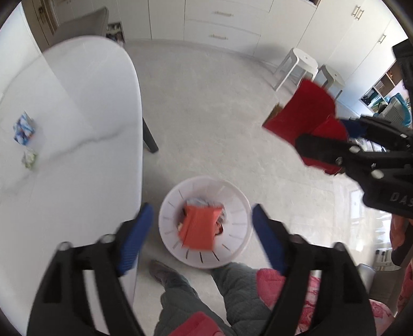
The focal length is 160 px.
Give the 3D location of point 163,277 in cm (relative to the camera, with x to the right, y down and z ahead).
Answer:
(-22.1, 57.9, 70.1)

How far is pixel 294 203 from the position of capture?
3.281 feet

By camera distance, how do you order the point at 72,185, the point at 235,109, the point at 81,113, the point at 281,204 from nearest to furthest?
the point at 72,185
the point at 81,113
the point at 281,204
the point at 235,109

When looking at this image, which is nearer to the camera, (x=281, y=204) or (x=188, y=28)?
(x=281, y=204)

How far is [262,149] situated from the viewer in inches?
43.17

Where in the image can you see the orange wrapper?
(201, 227)

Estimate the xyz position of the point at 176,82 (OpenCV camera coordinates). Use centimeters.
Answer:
(-24.9, -70.9, 121.8)

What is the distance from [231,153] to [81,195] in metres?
0.953

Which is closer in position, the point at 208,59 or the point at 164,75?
the point at 164,75

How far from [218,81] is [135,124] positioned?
1.276m

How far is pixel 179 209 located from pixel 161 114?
781 mm

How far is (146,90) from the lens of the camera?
1162 millimetres

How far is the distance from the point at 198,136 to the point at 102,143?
0.881m

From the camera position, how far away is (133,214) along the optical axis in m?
0.188

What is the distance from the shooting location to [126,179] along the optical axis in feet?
0.657

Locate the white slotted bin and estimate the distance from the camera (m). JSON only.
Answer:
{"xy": [239, 206], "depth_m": 0.472}

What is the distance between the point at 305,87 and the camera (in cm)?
7.4

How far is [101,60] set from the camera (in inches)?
10.84

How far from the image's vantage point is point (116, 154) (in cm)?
20.9
